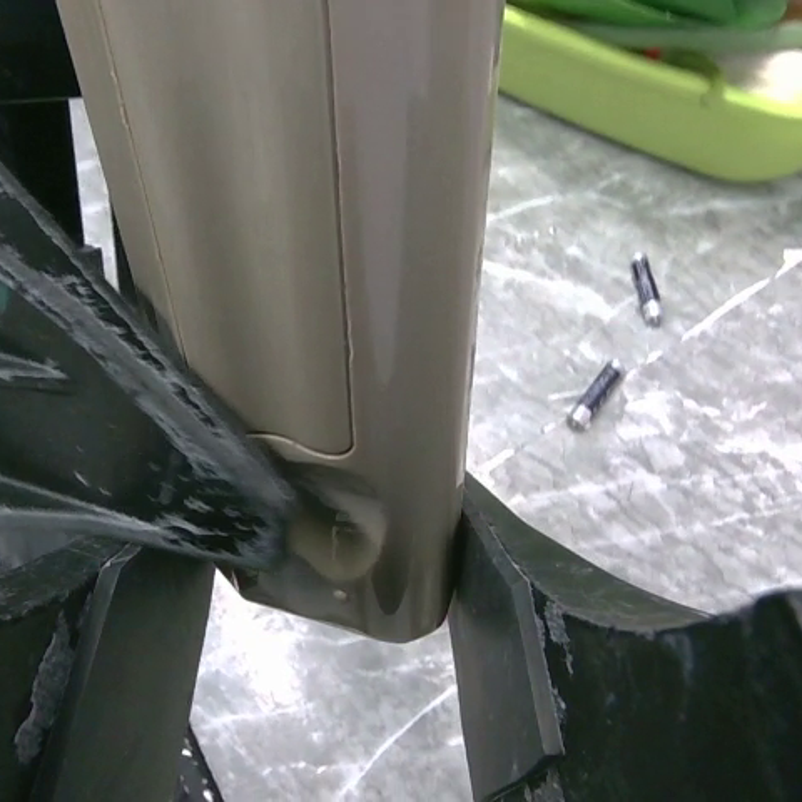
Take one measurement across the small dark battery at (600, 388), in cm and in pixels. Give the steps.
Actual span ≈ 4.4 cm
Edge pixels: (572, 428), (619, 363)
Apparent span = √((619 − 572)² + (428 − 363)²) = 80 px
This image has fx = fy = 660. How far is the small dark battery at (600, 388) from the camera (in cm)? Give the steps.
Depth = focal length × actual span / apparent span = 660 × 4.4 / 80 = 36.3 cm
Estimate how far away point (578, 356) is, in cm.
36.9
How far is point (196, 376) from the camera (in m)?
0.095
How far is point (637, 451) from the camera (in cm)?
34.3
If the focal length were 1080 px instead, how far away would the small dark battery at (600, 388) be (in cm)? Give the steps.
Depth = focal length × actual span / apparent span = 1080 × 4.4 / 80 = 59.4 cm
